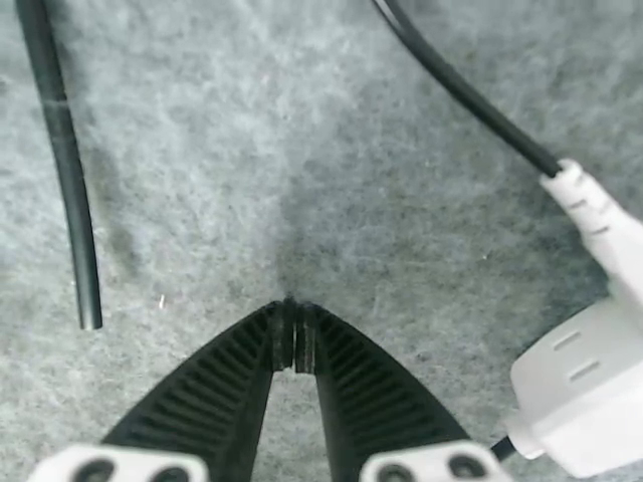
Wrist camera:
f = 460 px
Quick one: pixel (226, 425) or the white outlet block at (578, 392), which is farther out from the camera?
the white outlet block at (578, 392)
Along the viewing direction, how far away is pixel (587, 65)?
0.092 metres
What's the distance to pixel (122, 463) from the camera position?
0.070 metres
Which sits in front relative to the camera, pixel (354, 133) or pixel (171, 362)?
pixel (354, 133)
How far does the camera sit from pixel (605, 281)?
0.116 metres
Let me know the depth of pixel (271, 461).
0.160 metres
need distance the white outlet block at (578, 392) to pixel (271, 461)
0.102 metres
